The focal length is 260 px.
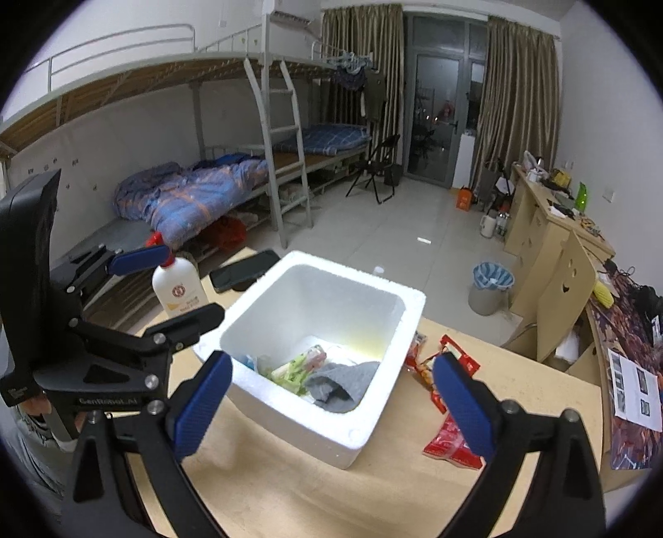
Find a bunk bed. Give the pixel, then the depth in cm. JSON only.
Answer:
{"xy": [232, 190], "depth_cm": 135.6}

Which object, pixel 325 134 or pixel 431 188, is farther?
pixel 431 188

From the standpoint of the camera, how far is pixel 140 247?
44.37 inches

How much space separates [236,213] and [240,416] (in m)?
2.06

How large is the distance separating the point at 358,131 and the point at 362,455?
11.519 feet

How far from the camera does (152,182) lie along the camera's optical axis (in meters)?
1.49

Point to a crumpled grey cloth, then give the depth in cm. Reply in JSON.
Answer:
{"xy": [343, 385], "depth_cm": 23.2}

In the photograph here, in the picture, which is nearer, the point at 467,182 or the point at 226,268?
the point at 226,268

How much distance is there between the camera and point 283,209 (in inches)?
72.55

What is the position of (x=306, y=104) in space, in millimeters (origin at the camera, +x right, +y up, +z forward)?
(-363, 2566, 2994)

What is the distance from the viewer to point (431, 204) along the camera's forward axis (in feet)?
8.89

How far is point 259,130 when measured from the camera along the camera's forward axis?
8.406 feet

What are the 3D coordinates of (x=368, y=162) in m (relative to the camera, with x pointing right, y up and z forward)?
(0.401, 1.336, 2.587)

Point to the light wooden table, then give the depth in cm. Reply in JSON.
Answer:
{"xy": [265, 493], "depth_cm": 22.4}

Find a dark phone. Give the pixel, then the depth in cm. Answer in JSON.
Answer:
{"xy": [244, 271], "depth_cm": 53.0}

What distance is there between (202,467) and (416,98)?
12.799ft

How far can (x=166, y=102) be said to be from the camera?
1476 mm

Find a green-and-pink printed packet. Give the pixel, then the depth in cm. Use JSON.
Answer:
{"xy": [304, 362], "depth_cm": 29.8}

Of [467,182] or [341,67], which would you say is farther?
[467,182]

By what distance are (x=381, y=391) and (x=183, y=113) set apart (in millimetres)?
2656

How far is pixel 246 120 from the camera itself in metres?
2.34

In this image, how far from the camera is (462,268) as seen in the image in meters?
1.78
